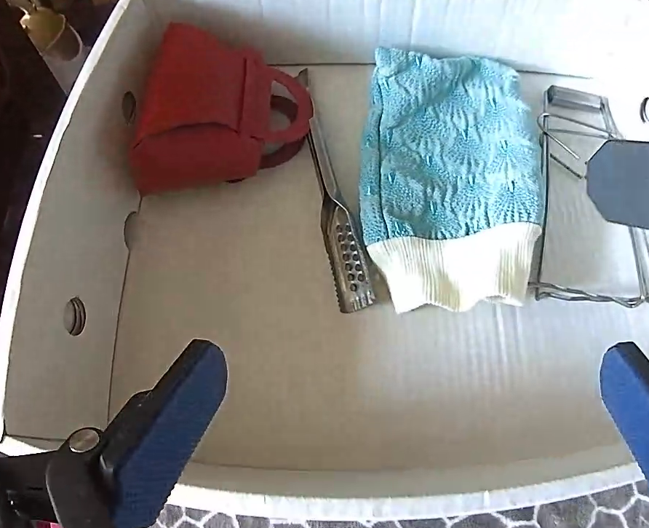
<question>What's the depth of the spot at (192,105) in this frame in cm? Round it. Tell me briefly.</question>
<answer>Roughly 26 cm.</answer>
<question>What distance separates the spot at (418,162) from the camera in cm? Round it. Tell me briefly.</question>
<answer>The spot at (418,162) sits about 29 cm away.</answer>
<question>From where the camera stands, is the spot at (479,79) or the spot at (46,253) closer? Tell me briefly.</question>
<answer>Pretty sure it's the spot at (46,253).</answer>
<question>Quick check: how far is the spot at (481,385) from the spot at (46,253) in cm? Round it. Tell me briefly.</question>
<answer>The distance is about 25 cm.</answer>
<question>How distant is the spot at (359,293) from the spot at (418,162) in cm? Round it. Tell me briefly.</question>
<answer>10 cm</answer>
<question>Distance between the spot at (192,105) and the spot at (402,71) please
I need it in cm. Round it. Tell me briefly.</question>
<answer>Straight line: 15 cm.</answer>
